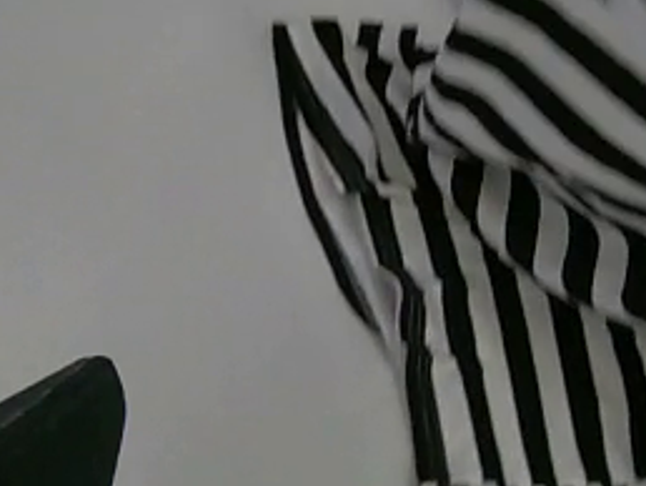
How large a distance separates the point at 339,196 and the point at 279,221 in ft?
0.152

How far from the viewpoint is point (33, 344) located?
559mm

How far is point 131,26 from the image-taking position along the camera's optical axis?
696 millimetres

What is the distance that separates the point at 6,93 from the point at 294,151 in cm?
18.5

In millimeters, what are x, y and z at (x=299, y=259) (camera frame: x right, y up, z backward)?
(-14, -10, -622)

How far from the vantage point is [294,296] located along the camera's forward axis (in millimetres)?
606

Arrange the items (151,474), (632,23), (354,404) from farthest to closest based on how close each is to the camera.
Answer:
(354,404)
(151,474)
(632,23)

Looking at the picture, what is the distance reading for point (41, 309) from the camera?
1.872 ft

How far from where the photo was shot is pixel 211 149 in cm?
65.3

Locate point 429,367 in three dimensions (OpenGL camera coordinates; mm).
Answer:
(66, -76, -596)

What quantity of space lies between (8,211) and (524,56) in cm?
32.1

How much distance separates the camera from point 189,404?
55.7cm

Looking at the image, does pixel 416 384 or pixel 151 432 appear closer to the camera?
pixel 151 432

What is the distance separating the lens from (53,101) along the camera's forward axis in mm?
649

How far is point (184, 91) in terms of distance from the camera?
67.4 cm

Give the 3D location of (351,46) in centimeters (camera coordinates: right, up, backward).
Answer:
(2.2, 14.5, -72.6)

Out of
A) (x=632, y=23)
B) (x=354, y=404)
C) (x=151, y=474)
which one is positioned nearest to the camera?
(x=632, y=23)

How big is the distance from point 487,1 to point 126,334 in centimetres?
27.6

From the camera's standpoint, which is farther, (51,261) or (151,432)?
(51,261)

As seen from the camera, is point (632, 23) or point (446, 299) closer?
point (632, 23)

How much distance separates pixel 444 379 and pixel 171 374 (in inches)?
6.42

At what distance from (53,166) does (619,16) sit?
0.363 m

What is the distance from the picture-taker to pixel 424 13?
764mm
